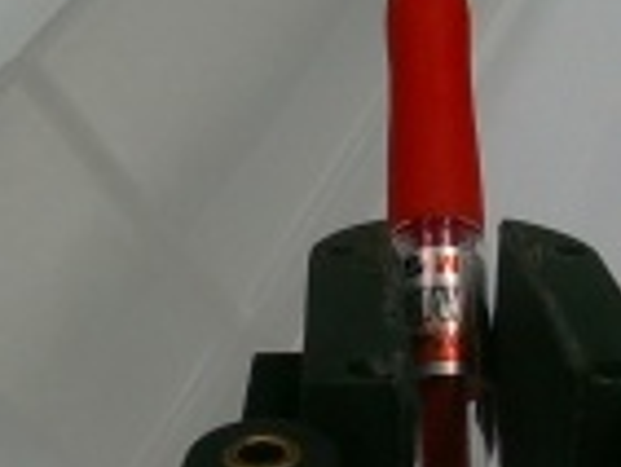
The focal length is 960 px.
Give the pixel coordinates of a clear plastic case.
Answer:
(310, 85)

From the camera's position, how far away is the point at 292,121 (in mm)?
208

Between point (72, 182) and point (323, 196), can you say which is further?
point (323, 196)

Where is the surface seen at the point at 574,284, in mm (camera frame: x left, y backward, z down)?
(-24, -85, 5)

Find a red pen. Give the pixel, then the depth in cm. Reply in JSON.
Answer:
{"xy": [433, 125], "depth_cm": 10.7}

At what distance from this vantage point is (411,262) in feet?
0.32

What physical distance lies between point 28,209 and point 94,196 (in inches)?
0.53

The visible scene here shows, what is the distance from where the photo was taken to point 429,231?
99 mm

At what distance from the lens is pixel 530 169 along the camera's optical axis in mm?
237

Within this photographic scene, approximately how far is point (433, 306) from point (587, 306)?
1.9 cm

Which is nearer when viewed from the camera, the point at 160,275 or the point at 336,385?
the point at 336,385

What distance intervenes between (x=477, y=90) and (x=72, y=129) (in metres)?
0.13

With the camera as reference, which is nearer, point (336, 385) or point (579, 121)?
point (336, 385)

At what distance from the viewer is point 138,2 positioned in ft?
0.56

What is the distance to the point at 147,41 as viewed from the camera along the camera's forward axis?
0.568ft

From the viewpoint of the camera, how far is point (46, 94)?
15.7cm

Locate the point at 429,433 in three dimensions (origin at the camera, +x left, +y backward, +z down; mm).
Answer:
(-11, -90, 19)

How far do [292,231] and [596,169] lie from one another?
0.08m

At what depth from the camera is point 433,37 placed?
0.12 metres
